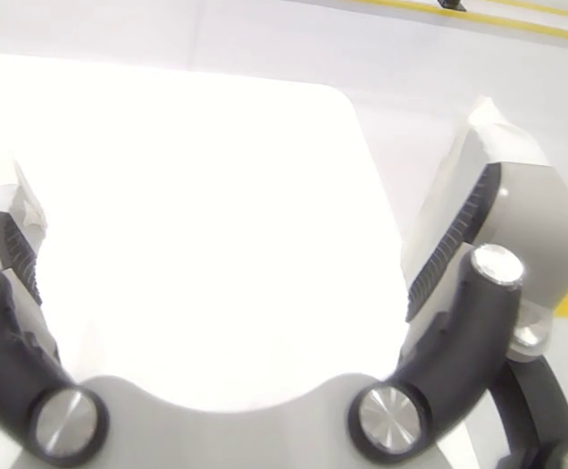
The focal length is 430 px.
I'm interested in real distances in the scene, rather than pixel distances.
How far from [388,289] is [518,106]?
172.1 centimetres

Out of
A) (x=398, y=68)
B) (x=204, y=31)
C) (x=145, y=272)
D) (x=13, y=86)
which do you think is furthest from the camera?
(x=398, y=68)

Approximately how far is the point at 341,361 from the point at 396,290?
7.1 cm

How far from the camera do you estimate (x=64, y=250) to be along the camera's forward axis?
29.2cm

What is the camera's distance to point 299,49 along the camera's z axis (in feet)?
5.269

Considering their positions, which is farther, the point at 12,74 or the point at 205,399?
the point at 12,74

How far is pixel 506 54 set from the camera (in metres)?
1.912

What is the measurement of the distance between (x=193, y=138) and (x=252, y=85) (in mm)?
102

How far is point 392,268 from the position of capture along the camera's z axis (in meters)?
0.344

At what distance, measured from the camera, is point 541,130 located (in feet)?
5.470

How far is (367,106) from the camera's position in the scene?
1527 mm

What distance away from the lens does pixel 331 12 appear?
5.879ft

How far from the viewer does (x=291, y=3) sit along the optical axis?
1764 millimetres

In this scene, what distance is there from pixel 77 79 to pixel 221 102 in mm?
142

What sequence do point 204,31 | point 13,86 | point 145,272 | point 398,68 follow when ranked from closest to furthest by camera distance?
1. point 145,272
2. point 13,86
3. point 204,31
4. point 398,68

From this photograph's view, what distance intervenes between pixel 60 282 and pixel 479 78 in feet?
6.224

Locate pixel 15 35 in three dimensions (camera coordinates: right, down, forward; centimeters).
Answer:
(-95.2, -68.1, 131.4)

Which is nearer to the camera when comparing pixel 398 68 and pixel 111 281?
pixel 111 281

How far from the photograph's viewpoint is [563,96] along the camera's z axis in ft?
5.987

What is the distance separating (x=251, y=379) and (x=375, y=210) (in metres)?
0.171

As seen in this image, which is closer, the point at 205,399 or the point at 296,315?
the point at 205,399

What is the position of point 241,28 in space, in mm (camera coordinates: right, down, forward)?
(-171, -819, 1600)

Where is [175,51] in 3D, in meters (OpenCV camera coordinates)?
(-0.398, -0.655, 1.443)
